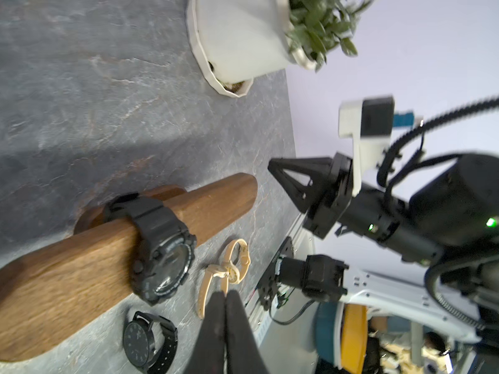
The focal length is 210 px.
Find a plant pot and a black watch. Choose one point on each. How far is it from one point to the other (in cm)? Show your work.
Plant pot: at (237, 30), depth ≈ 26.5 cm
Black watch: at (152, 362), depth ≈ 22.5 cm
Gap across the image ≈ 37.3 cm
Depth gap = 26.5 - 22.5 = 4.0 cm
Distance = sqrt(gap across the image^2 + depth gap^2) = sqrt(37.3^2 + 4.0^2) = 37.5 cm
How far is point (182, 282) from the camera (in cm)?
16.7
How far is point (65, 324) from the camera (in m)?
0.113
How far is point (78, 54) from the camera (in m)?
0.194
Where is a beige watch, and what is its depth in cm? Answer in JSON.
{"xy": [227, 271], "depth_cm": 31.7}
